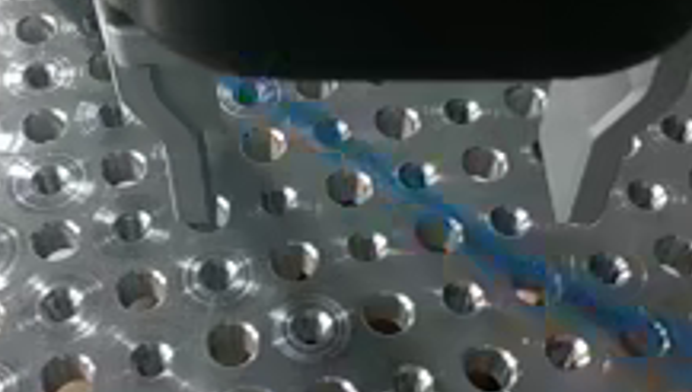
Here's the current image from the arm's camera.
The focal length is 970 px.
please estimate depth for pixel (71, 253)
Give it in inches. approximately 7.1 inches
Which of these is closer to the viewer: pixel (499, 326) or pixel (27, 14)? pixel (499, 326)
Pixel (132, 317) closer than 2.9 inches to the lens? no
